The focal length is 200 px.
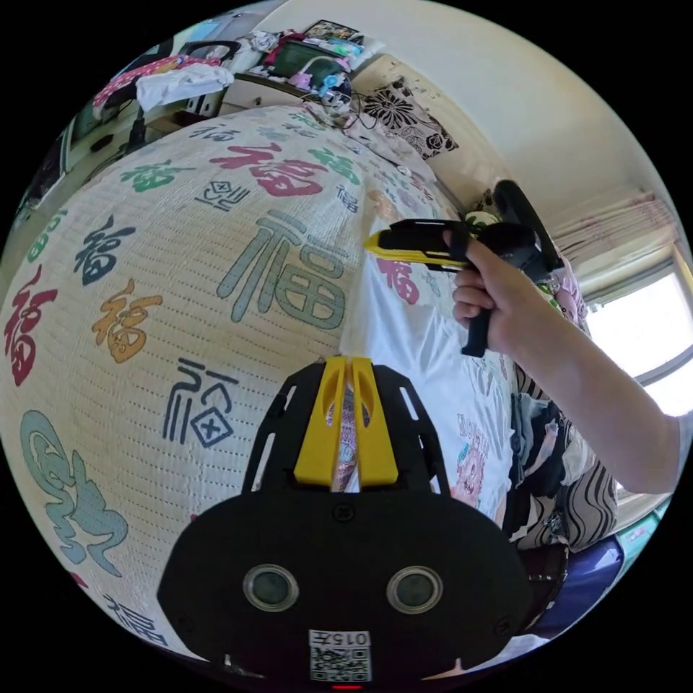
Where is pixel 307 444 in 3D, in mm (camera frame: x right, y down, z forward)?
(-16, 34, 71)

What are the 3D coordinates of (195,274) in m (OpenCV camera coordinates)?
(-0.134, -0.069, 0.138)

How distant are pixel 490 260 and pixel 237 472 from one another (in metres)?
0.26

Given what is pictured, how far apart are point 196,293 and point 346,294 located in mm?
166

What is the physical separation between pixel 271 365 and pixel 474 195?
1.85 m

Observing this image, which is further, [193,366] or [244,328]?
[244,328]

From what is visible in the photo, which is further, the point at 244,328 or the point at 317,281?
the point at 317,281

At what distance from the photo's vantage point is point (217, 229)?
15.7cm

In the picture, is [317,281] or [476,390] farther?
[476,390]

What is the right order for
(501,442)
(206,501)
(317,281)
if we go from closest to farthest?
1. (206,501)
2. (317,281)
3. (501,442)

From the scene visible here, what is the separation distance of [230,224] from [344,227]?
177mm

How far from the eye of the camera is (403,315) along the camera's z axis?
11.89 inches

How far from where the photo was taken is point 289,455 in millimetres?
67

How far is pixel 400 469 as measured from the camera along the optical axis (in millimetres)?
62

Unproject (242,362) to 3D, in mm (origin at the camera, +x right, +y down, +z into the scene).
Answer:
(-87, 6, 151)

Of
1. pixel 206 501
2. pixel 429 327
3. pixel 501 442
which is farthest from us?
pixel 501 442

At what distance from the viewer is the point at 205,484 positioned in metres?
0.11

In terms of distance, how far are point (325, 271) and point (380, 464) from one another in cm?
22.2

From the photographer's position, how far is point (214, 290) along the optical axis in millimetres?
147

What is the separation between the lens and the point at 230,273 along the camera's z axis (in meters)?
0.16

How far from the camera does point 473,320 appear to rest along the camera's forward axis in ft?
0.55

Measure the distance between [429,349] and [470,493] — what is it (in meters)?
0.31

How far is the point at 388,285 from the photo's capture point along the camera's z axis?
30.1 centimetres
